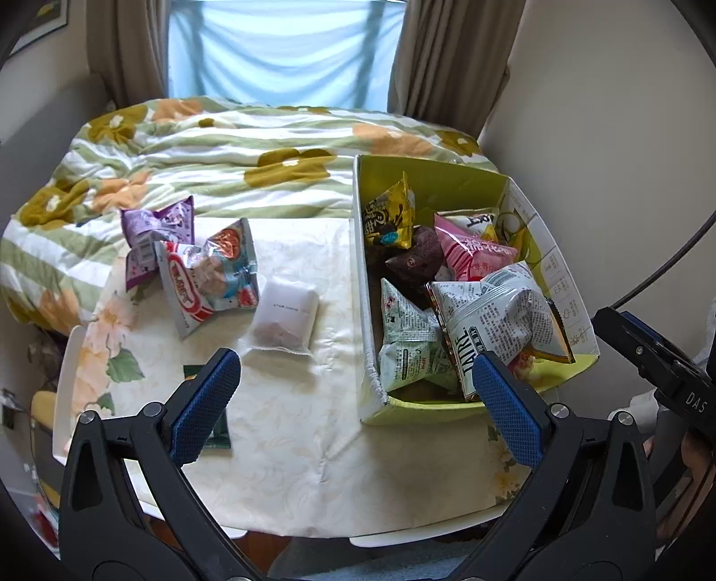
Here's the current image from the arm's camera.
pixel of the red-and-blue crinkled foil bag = [210, 273]
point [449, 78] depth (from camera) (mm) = 1117
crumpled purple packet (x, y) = [154, 233]
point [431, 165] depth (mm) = 406
